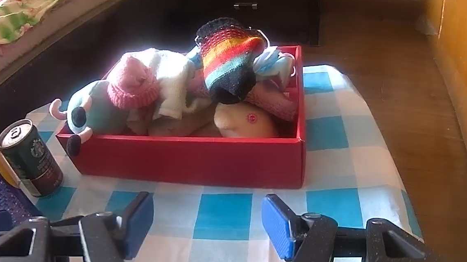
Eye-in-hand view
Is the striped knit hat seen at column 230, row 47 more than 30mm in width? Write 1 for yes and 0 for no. 1
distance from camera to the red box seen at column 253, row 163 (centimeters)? 28.4
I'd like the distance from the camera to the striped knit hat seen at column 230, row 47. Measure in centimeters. 27.4
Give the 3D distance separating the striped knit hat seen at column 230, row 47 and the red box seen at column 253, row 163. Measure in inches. 4.3
